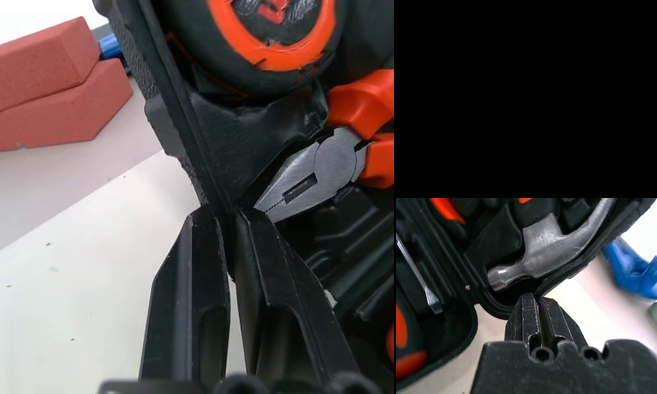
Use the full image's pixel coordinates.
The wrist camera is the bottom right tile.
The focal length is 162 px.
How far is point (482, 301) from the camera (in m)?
0.13
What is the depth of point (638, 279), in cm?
32.8
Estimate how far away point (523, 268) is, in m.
0.11
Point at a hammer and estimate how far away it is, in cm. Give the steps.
Pixel: (559, 246)
Edges: (488, 279), (610, 209)
Apparent size = √((610 - 488)² + (279 - 209)²) = 141 px
True size ≈ 9.1 cm
Distance = focal length · true size / apparent size = 162 · 9.1 / 141 = 10.5 cm
